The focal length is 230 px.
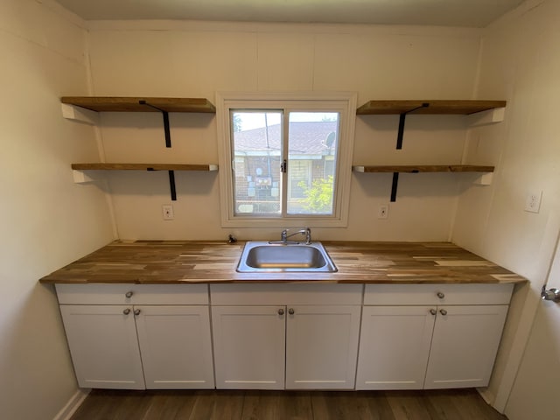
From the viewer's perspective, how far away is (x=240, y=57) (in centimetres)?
158

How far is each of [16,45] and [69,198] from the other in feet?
2.60

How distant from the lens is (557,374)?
112 cm

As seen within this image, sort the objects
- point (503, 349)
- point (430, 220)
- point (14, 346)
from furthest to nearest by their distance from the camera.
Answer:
point (430, 220) > point (503, 349) > point (14, 346)

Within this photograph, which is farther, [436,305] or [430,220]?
[430,220]

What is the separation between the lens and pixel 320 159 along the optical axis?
68.9 inches

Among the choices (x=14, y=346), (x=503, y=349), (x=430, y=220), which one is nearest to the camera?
(x=14, y=346)

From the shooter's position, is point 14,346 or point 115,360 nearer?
point 14,346

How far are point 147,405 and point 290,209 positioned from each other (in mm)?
1594

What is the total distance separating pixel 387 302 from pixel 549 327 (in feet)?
2.54

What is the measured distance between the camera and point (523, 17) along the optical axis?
1291 mm

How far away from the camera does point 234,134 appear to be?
1711 mm

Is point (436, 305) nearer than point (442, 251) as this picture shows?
Yes

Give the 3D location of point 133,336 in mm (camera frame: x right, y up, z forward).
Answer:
(-876, -756, 1357)

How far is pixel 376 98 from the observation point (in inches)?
64.6

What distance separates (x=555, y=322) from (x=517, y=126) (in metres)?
1.07

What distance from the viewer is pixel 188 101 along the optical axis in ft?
4.53

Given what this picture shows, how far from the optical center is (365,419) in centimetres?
137

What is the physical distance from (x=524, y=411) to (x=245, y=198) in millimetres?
2121

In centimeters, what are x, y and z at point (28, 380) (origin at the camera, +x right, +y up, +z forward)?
(-130, -88, 117)

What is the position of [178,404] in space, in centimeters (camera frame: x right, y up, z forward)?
(-65, -123, 144)

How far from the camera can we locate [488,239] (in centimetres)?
152

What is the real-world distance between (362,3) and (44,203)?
2129 millimetres
